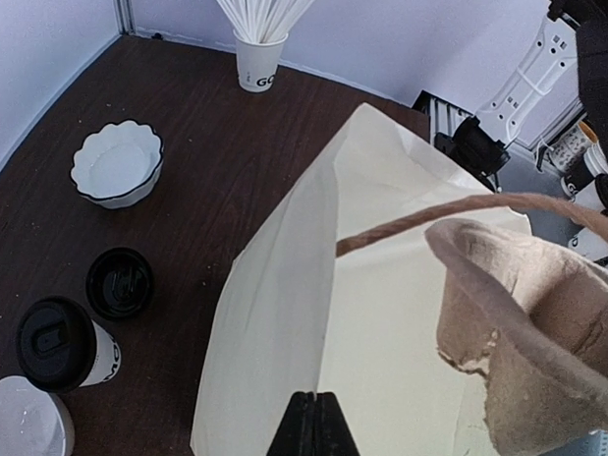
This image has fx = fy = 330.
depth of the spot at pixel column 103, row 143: 42.5 centimetres
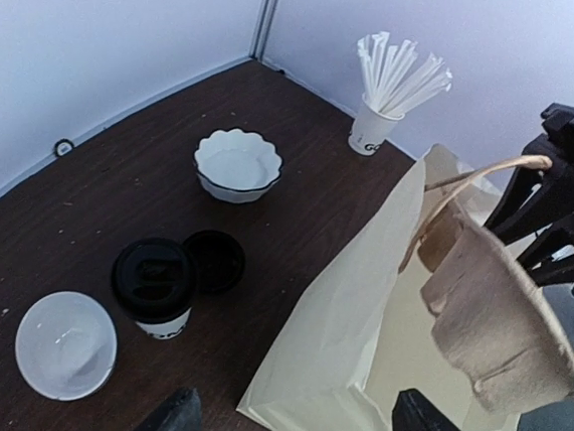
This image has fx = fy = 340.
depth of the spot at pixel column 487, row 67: 55.5 centimetres
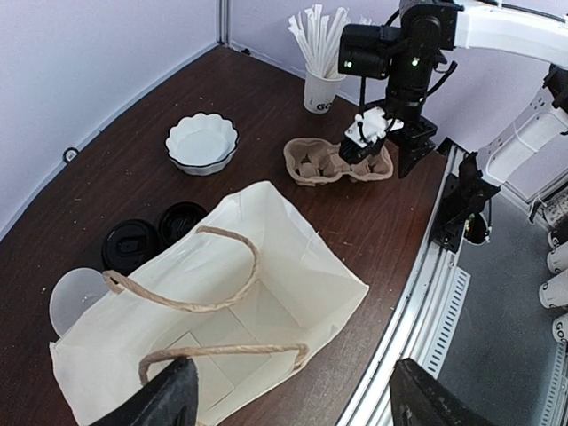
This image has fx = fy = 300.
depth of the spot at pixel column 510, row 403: 40.4 centimetres
